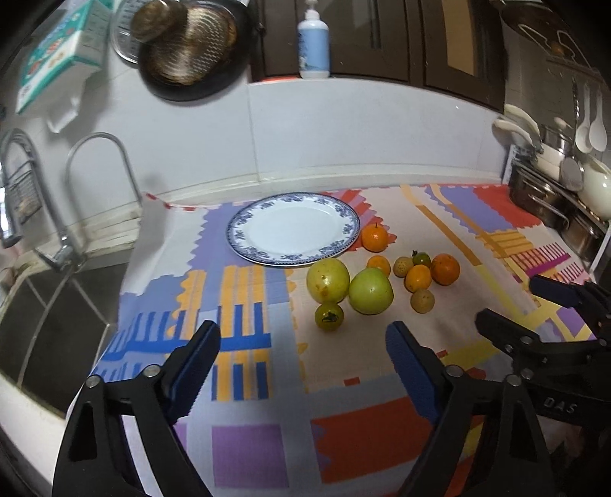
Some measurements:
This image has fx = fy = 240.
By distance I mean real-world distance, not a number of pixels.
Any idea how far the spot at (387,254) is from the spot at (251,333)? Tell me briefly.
Roughly 215 millimetres.
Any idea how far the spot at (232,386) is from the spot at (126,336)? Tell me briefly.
Roughly 176 millimetres.
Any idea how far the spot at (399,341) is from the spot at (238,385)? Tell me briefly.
Roughly 166 millimetres.
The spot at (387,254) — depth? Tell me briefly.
That's 326 millimetres.
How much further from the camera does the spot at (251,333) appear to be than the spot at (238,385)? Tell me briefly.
45 millimetres farther.
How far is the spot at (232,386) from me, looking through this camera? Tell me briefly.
Maybe 190 millimetres.
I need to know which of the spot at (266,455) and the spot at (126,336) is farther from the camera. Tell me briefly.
It would be the spot at (126,336).
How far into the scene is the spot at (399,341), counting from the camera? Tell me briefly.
Depth: 91 millimetres.
